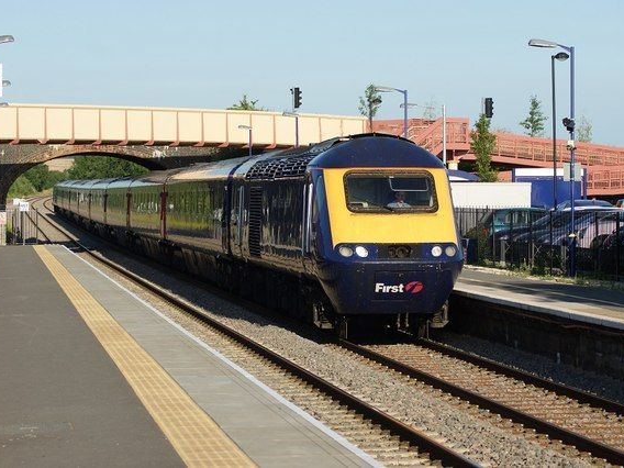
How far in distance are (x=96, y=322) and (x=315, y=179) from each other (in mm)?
5072

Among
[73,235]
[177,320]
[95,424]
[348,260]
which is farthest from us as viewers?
[73,235]

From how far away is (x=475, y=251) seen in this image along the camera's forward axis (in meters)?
40.4

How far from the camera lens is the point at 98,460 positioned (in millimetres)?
10043

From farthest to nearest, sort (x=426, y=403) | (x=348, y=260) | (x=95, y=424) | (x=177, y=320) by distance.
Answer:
1. (x=177, y=320)
2. (x=348, y=260)
3. (x=426, y=403)
4. (x=95, y=424)

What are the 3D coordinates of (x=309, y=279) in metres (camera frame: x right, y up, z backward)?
(-0.04, -0.74, -20.50)

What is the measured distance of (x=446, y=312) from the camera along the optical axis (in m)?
20.6

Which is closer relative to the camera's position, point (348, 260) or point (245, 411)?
point (245, 411)

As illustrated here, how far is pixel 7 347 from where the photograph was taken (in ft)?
60.1

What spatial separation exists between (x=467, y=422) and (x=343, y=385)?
313 centimetres

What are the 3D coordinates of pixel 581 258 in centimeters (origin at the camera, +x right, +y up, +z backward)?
(729, -67, -3392)

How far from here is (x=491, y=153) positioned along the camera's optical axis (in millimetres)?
77549

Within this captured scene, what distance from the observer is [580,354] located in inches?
703

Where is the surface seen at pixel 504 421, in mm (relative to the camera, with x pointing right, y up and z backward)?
(2040, -1982, -13275)

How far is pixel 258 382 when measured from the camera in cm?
1469

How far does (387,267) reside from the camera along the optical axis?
19039mm

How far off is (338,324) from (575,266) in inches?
568

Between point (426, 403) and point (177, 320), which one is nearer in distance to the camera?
point (426, 403)

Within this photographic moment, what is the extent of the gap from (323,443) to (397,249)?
338 inches

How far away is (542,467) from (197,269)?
25040 mm

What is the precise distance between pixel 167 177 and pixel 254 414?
1185 inches

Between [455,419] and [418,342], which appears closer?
[455,419]

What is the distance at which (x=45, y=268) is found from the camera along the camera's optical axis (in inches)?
1569
